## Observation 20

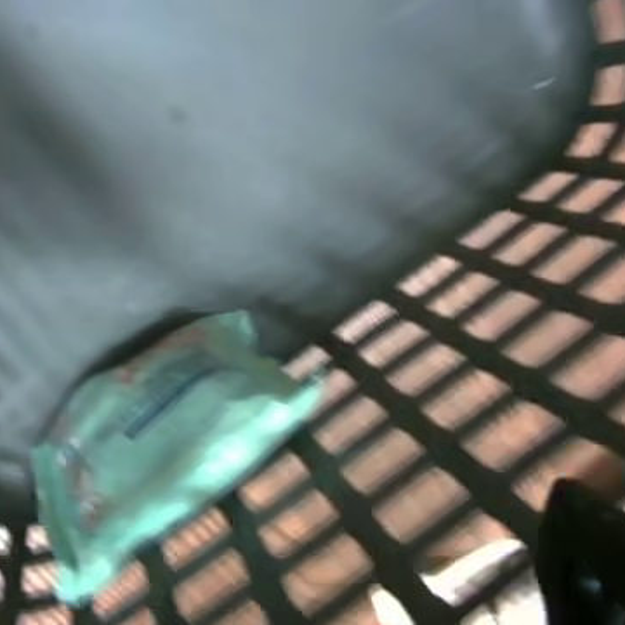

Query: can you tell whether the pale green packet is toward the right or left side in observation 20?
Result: Left
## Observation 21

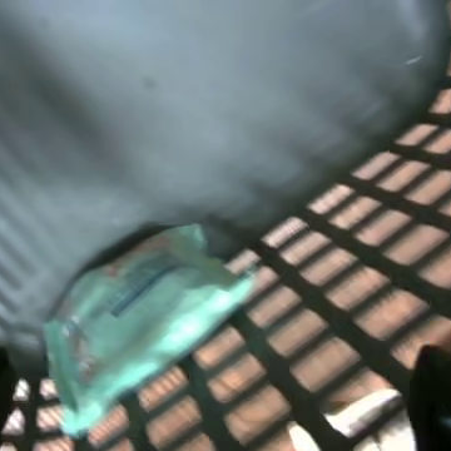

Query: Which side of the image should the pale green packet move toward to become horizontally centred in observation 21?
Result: Right
